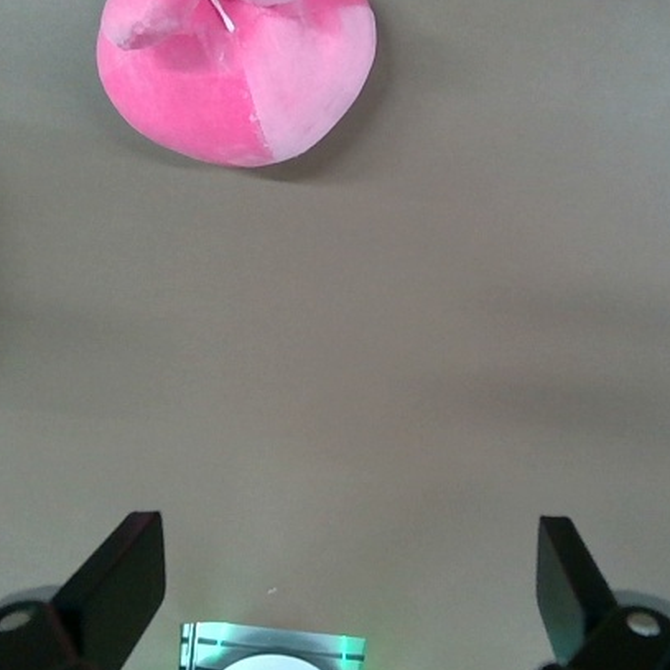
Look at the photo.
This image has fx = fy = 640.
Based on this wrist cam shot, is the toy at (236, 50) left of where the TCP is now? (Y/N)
Y

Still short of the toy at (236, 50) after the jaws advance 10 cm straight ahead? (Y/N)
Y

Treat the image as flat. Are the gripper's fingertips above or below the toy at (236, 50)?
below

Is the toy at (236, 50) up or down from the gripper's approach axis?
up

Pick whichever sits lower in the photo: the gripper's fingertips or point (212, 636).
point (212, 636)

